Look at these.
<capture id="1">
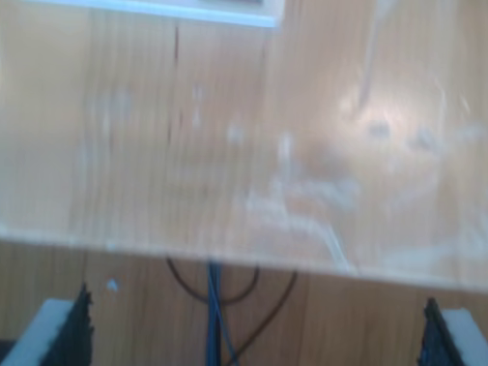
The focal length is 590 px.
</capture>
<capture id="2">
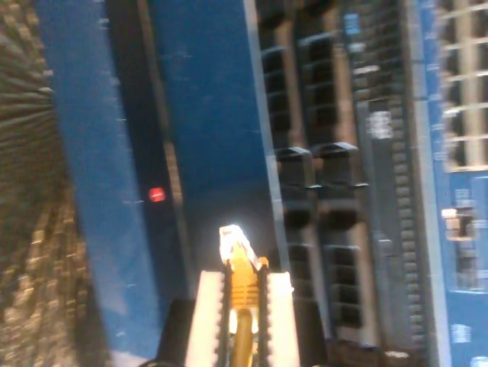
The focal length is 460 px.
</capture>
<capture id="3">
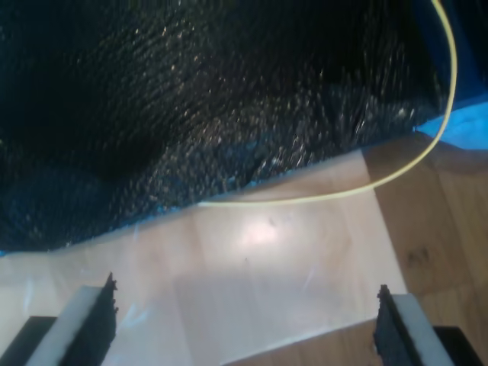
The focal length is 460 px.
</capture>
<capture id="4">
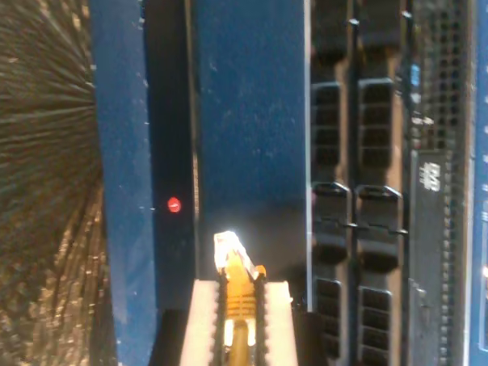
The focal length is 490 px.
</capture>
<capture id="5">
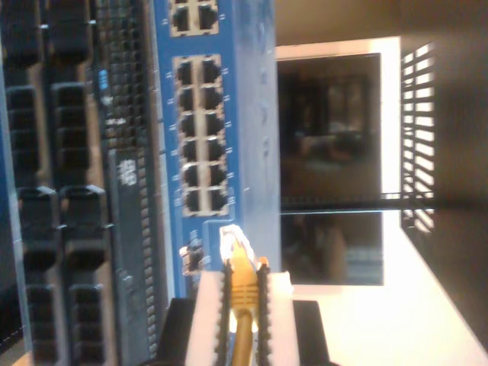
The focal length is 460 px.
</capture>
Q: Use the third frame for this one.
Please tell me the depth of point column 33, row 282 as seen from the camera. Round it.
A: Approximately 53 cm.
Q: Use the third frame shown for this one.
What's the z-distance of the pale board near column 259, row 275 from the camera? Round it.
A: Approximately 52 cm.
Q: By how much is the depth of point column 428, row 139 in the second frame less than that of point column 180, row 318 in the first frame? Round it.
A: 64 cm.
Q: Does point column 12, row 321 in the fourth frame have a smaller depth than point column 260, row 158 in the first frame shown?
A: Yes.
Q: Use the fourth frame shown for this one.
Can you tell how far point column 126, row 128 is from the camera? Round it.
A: Approximately 35 cm.
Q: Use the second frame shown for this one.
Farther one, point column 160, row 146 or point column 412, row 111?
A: Point column 160, row 146.
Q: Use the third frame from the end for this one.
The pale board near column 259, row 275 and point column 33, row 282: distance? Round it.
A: Approximately 26 cm.
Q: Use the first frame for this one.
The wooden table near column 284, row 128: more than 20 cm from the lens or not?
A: Yes.
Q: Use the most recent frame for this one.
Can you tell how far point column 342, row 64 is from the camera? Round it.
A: Approximately 221 cm.
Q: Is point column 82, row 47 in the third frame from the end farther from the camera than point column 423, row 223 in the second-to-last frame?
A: Yes.
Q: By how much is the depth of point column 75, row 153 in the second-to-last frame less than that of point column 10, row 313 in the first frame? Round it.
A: 61 cm.
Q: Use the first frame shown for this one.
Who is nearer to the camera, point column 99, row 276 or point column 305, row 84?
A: Point column 305, row 84.
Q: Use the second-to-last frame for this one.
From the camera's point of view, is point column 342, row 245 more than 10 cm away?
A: Yes.
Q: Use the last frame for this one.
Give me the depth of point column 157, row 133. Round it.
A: Approximately 26 cm.
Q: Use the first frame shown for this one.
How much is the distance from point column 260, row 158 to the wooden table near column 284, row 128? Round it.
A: Approximately 2 cm.
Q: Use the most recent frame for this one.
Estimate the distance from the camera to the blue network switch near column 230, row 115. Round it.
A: Approximately 25 cm.
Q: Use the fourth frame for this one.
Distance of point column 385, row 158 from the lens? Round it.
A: Approximately 26 cm.
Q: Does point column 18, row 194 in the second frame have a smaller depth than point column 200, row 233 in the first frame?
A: Yes.
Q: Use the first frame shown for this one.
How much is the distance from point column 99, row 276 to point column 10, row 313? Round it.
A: Approximately 14 cm.
